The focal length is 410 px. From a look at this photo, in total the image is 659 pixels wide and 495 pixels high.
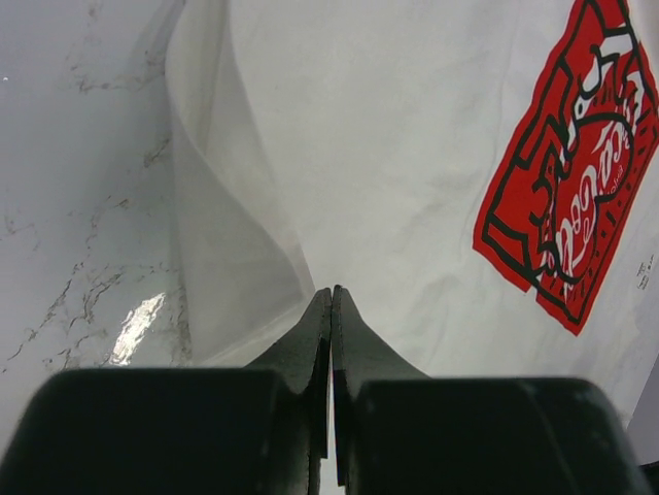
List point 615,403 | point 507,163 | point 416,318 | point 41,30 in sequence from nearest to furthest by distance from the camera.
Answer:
point 41,30 → point 416,318 → point 507,163 → point 615,403

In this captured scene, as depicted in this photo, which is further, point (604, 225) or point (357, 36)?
point (604, 225)

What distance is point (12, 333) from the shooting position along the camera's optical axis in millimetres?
141

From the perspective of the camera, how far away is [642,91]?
399mm

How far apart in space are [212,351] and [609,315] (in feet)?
1.615

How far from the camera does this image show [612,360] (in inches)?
20.89

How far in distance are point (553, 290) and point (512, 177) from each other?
0.143 metres

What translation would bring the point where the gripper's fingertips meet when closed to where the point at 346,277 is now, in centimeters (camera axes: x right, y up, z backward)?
(0.8, 0.2, -7.6)

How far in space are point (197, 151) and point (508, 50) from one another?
0.217 meters

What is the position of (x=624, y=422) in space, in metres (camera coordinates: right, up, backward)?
(0.468, -0.280, -0.645)

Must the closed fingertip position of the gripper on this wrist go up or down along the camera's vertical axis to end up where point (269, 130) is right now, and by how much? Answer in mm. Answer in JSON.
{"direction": "up", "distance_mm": 71}

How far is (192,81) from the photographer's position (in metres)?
0.156

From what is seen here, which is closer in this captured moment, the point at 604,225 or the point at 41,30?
the point at 41,30

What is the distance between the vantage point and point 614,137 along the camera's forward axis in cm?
38.4

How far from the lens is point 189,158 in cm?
16.2

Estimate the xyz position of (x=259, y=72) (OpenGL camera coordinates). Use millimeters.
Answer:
(-32, 75, -171)

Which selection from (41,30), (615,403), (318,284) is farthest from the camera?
(615,403)

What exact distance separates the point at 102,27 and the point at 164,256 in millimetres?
84

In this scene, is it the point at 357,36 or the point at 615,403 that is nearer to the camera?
the point at 357,36

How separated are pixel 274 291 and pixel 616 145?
38.3 cm

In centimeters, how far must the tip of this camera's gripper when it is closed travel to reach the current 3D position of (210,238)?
6.3

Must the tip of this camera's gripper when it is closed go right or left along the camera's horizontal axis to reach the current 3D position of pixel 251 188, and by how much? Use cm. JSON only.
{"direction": "left", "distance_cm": 3.6}

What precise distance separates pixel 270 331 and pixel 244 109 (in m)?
0.104

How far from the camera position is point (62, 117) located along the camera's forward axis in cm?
13.5

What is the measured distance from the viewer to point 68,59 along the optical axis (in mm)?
133

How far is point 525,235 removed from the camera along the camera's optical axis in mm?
326

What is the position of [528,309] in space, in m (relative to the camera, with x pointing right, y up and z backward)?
(0.173, -0.054, -0.358)
